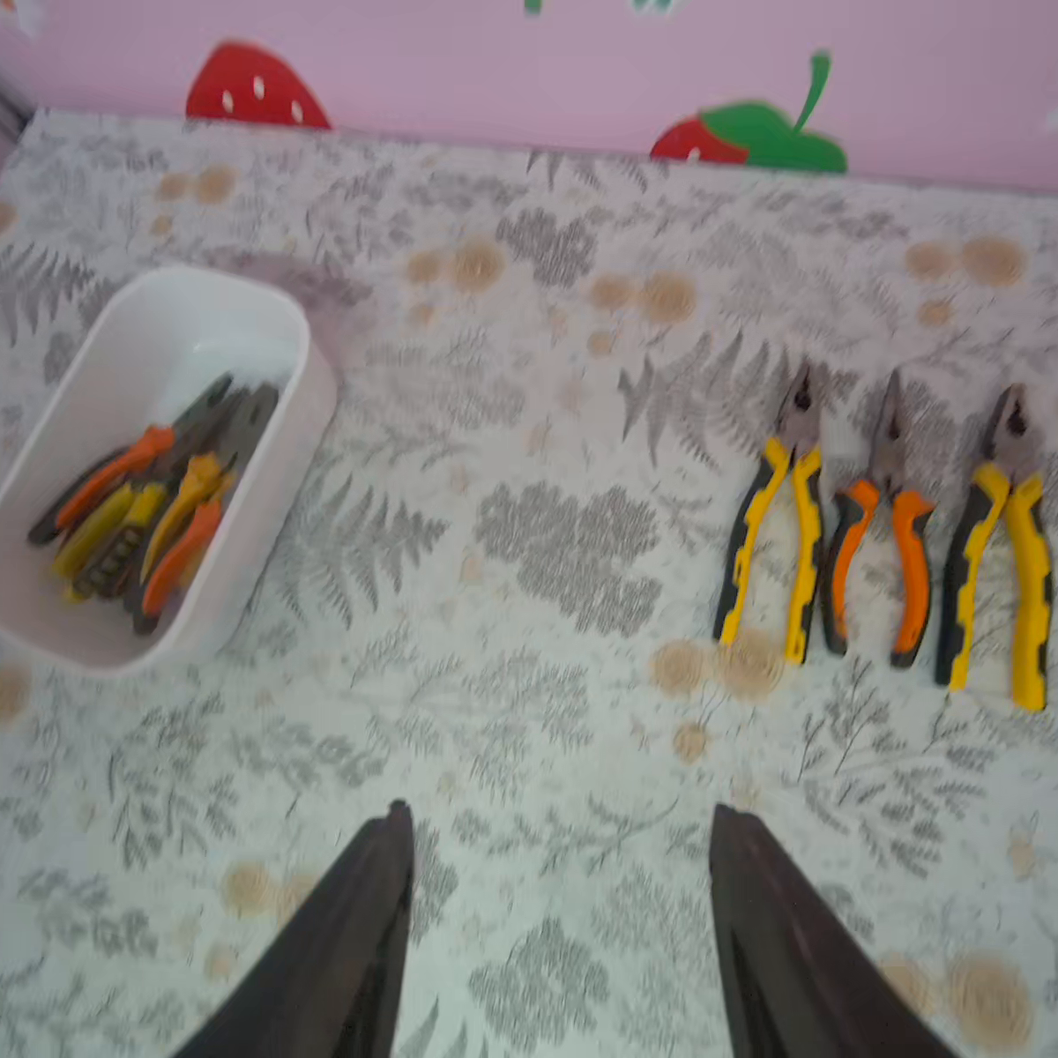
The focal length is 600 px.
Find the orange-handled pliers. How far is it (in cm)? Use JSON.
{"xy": [887, 468], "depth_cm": 36.3}
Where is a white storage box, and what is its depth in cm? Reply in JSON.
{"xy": [188, 324], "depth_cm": 44.6}
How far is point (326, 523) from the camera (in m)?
0.407
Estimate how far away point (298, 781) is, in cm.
36.3
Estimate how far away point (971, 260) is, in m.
0.405
